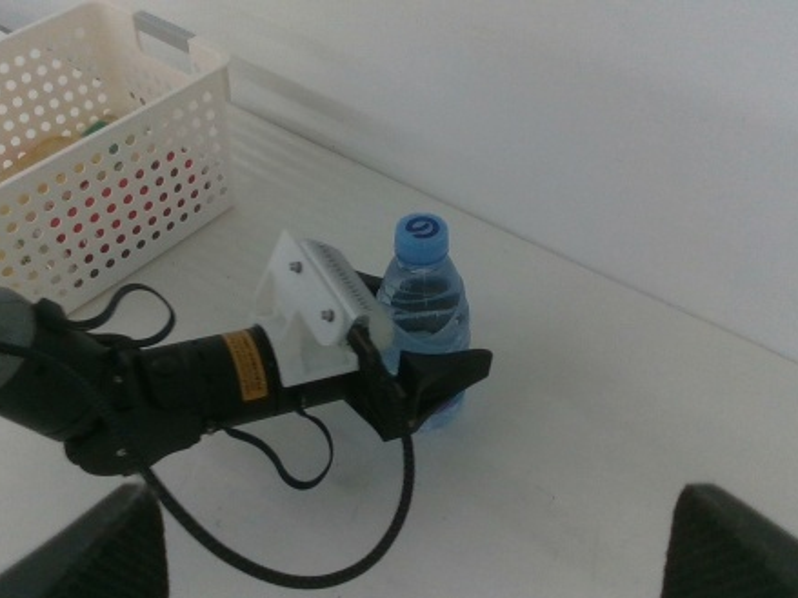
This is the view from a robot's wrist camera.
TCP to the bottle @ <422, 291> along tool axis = 37 centimeters
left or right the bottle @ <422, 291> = Right
